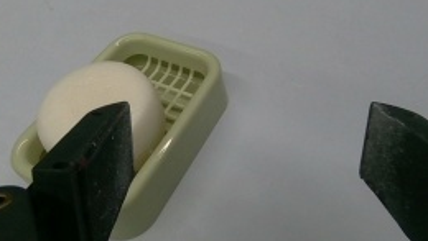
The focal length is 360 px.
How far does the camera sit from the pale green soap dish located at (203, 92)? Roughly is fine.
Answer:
21 cm
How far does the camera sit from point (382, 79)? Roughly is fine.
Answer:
24 cm
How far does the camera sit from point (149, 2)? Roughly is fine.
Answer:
33 cm
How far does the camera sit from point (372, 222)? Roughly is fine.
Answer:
19 cm
